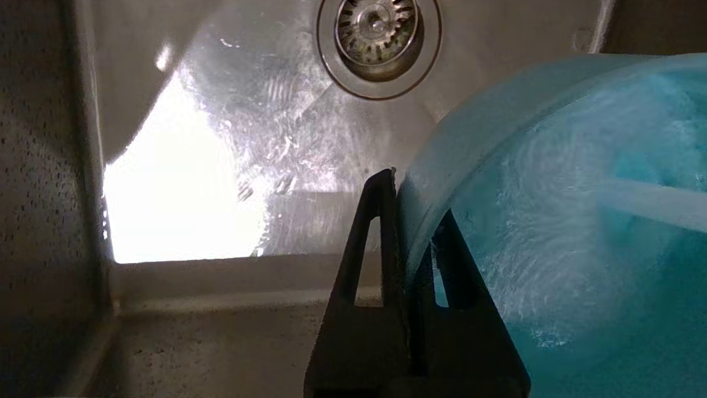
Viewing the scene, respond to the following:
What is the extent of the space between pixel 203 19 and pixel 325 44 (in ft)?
0.328

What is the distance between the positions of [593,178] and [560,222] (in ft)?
0.073

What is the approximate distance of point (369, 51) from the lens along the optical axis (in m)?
0.368

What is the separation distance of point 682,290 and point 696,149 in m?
0.058

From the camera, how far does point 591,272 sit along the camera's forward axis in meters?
0.177

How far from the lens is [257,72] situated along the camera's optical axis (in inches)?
13.81

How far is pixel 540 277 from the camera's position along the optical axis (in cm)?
17.8

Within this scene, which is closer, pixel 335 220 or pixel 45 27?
pixel 45 27

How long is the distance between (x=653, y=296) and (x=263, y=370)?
28.9 centimetres

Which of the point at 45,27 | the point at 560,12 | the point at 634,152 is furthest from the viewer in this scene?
the point at 560,12

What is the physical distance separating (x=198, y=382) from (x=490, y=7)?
413 mm

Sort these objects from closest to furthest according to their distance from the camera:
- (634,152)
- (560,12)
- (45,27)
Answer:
(634,152)
(45,27)
(560,12)

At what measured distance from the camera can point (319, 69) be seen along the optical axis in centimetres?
36.3

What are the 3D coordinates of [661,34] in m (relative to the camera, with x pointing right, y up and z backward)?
(0.274, 0.147, -0.360)

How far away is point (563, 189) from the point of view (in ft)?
0.552

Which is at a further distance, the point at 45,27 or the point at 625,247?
the point at 45,27

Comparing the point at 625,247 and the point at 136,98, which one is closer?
the point at 625,247

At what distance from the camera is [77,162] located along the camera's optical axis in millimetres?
323

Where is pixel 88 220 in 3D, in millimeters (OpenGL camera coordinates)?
(-218, -18, -337)

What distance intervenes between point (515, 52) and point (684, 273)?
0.950 ft

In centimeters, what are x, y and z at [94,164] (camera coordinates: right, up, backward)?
(-21.6, 2.9, -34.2)

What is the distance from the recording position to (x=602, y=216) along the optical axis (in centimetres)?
17.3

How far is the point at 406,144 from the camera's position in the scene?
1.312ft
